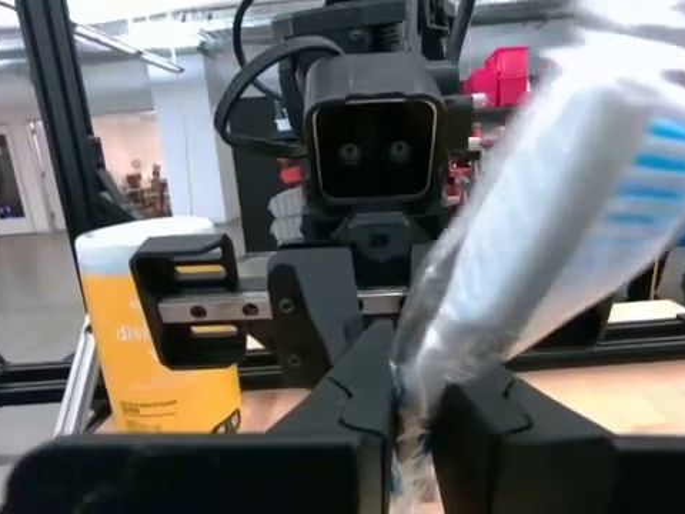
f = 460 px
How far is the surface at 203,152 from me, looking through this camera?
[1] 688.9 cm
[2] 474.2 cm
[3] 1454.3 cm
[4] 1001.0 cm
[2]
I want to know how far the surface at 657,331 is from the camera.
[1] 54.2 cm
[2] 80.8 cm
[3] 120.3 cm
[1]
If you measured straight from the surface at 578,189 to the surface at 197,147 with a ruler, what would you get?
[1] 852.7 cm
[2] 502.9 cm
[2]
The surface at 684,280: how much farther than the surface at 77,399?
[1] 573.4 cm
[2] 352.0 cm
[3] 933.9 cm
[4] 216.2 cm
[4]
